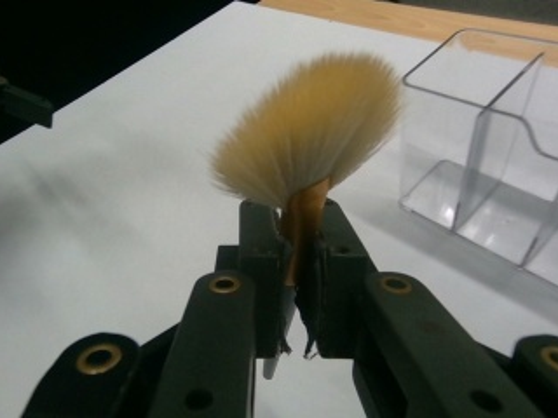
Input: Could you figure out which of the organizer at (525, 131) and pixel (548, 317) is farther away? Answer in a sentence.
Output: Seen from the camera, of the organizer at (525, 131) and pixel (548, 317) the further one is pixel (548, 317).
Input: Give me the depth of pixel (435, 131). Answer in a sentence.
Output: In camera coordinates, pixel (435, 131) has a depth of 8.1 inches.
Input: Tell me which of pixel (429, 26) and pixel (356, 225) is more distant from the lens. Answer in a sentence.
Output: Of pixel (429, 26) and pixel (356, 225), the more remote from the camera is pixel (429, 26).
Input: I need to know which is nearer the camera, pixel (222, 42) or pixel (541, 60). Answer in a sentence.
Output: Of pixel (222, 42) and pixel (541, 60), nearest the camera position is pixel (541, 60).
